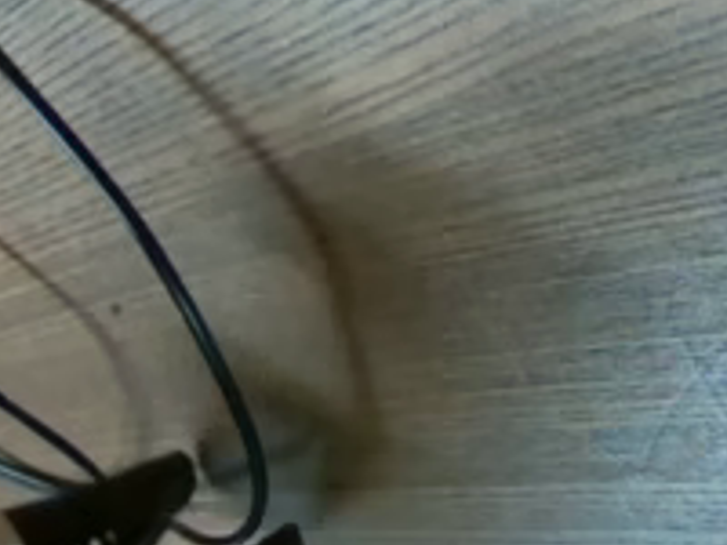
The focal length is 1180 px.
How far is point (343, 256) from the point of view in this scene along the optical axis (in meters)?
0.236

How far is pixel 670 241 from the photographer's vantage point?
0.611 ft

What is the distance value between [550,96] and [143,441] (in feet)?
0.629

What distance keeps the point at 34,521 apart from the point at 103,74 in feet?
0.340

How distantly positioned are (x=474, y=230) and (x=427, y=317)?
29 mm

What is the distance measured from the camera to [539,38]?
0.583ft

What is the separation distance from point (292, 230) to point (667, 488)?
0.089 metres

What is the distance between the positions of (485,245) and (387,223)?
0.021 m

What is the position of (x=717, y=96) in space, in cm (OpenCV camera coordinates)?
(5.1, -2.5, 16.6)

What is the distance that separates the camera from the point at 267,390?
282 millimetres

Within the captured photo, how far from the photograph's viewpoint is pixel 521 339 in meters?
0.220

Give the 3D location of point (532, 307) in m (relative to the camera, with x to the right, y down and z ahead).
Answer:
(0.031, 0.006, 0.213)

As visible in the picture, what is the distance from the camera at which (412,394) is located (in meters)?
0.250

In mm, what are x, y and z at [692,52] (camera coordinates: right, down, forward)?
(47, -31, 164)

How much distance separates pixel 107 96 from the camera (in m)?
0.250

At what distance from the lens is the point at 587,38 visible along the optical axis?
173mm

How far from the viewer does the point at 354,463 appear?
0.279 m
